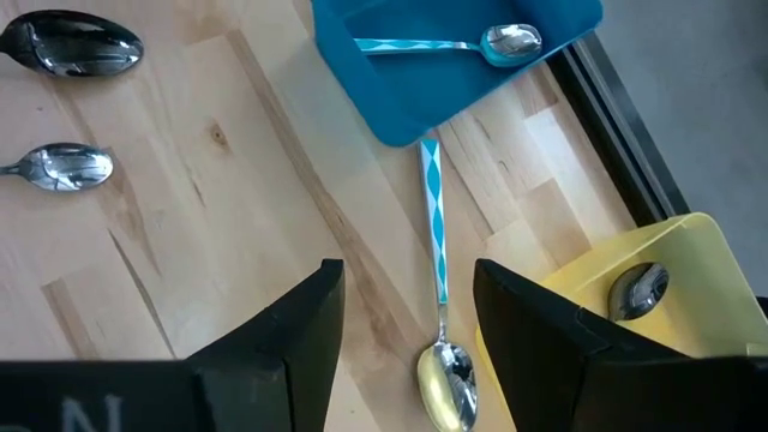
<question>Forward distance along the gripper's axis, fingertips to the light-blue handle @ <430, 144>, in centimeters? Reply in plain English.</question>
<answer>Along where the gripper points, the separation between its tips and the light-blue handle @ <430, 144> is 19.2 cm.</answer>
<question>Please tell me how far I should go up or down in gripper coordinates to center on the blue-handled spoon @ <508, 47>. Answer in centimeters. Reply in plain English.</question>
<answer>For the arm to point straight at the blue-handled spoon @ <508, 47>, its up/down shift in the gripper frame is 7.0 cm up.</answer>
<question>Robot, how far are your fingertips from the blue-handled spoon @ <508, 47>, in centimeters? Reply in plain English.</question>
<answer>The gap from the gripper tips to the blue-handled spoon @ <508, 47> is around 26.7 cm.</answer>
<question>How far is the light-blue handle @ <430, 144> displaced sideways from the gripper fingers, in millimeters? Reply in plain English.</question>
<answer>The sideways correction needed to align the end effector with the light-blue handle @ <430, 144> is 25 mm to the right.</answer>
